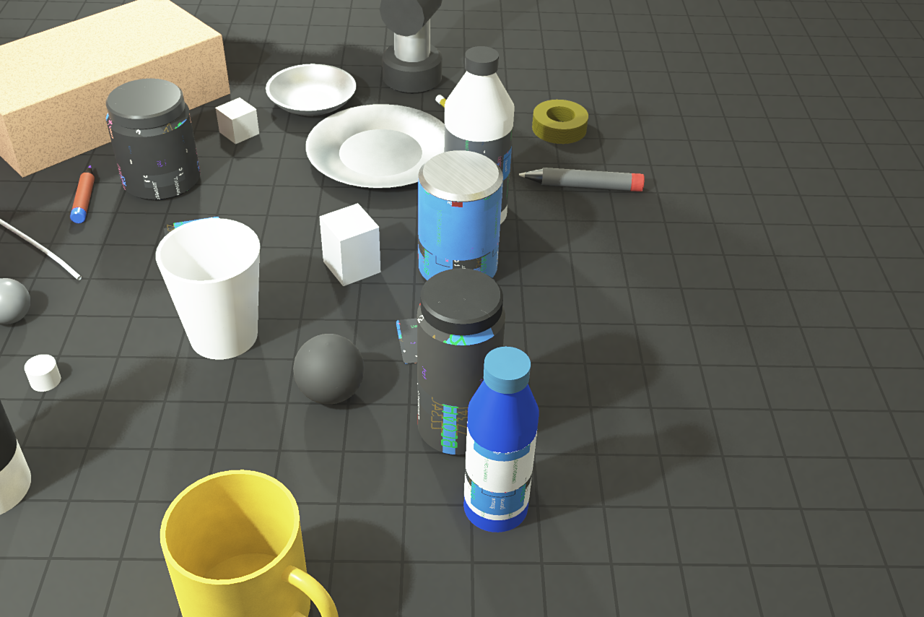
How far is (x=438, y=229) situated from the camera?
2.902 ft

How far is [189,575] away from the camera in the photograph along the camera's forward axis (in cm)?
60.1

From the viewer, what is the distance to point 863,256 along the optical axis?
986 mm

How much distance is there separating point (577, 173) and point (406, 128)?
0.20 meters

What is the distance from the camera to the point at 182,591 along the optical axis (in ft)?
2.03

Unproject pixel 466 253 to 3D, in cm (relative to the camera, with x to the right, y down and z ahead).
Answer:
(0.4, -4.8, 89.8)

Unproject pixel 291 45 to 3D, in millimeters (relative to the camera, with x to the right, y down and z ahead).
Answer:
(-211, -325, 1259)

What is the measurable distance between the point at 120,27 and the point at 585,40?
0.56 m

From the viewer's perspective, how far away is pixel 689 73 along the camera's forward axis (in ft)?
4.05

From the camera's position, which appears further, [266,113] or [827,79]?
[827,79]

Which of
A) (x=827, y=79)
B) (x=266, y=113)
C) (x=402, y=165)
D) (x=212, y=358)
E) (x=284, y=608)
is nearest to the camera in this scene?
(x=284, y=608)

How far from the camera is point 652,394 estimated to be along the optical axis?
0.84 m

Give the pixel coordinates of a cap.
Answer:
(42, 373)

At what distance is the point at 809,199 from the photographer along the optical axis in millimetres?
1053

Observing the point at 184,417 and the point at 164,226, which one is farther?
the point at 164,226

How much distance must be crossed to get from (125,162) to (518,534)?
0.54 meters

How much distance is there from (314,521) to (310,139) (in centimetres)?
48.1

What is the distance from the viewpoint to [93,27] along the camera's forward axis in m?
1.12
